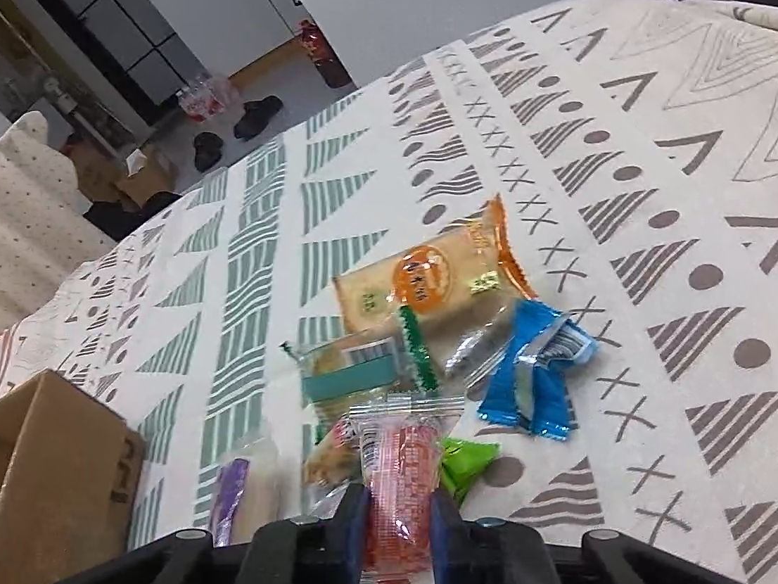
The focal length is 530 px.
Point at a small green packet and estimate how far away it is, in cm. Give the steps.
Position in the image: (466, 464)
Edges: (463, 502), (471, 441)
Span in pixels = √((471 − 463)² + (502 − 441)²) = 62 px
True span ≈ 2.7 cm
Depth = focal length × true span ÷ span in pixels = 530 × 2.7 ÷ 62 = 23.1 cm
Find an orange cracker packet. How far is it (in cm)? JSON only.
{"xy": [427, 281], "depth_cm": 23.6}
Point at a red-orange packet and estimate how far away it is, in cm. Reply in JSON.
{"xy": [404, 477], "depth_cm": 13.7}
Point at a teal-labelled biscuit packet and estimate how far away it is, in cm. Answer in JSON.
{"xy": [357, 372], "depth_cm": 23.8}
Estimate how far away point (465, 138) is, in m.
0.37
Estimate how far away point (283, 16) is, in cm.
210.5
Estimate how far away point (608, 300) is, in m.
0.24
